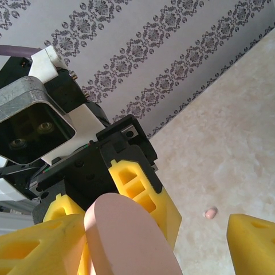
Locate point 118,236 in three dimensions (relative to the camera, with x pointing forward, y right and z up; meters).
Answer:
(0.088, -0.007, -0.038)

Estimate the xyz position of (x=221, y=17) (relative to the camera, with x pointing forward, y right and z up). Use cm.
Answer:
(62.8, 24.2, 34.5)

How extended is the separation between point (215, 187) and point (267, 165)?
0.363 feet

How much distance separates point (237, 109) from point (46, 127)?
50.8cm

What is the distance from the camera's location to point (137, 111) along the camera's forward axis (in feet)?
2.352

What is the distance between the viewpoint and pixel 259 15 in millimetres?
654

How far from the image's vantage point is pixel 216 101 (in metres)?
0.604

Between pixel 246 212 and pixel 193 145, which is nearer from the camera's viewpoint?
pixel 246 212

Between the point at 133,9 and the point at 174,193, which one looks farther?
the point at 133,9

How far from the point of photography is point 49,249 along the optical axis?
0.219 feet

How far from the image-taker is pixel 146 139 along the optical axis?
0.611 feet

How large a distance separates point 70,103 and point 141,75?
54.0 cm

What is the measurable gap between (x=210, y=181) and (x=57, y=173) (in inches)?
15.30

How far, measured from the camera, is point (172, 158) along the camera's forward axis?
1.951 feet

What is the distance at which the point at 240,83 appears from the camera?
580mm

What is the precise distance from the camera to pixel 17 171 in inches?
10.20

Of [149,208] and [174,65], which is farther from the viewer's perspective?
[174,65]
